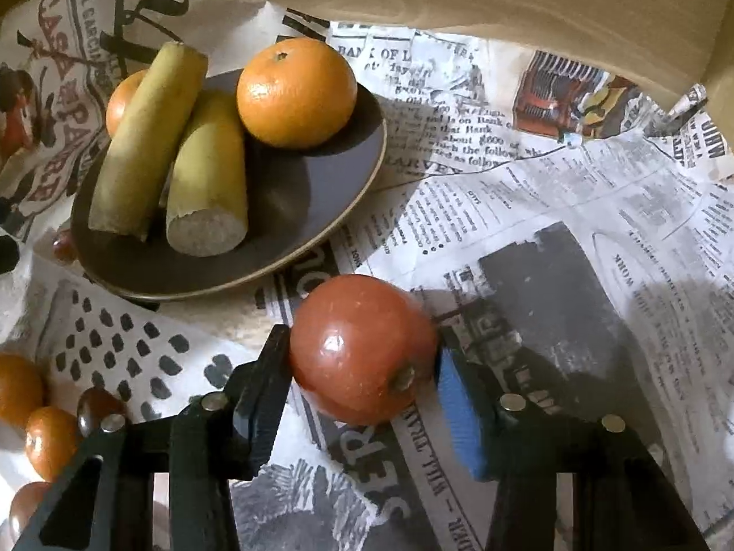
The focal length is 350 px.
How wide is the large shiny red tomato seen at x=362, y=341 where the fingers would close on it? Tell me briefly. I'd put it at 4.3 cm.
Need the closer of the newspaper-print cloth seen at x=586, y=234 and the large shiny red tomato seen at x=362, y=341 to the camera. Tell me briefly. That would be the large shiny red tomato.
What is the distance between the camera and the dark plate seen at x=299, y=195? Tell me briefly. 16.7 cm.
